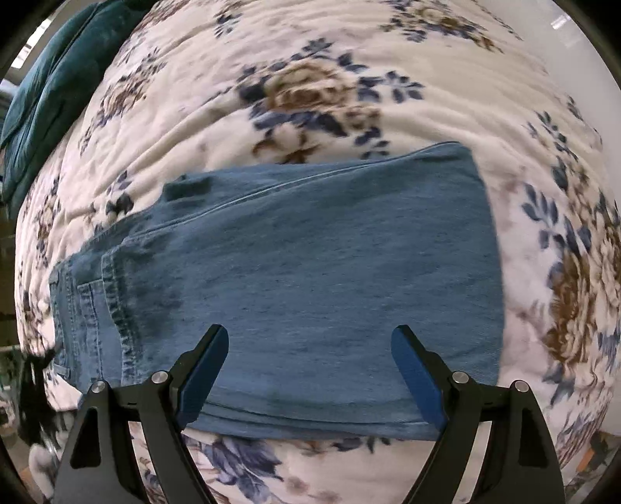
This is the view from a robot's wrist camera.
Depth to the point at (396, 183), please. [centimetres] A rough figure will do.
16 cm
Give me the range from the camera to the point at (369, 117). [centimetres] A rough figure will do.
18 cm
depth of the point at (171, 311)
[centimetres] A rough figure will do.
18 cm
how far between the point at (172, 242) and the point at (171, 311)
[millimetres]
60 mm
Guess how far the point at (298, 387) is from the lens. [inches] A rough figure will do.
6 in
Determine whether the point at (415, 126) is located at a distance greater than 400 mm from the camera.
No
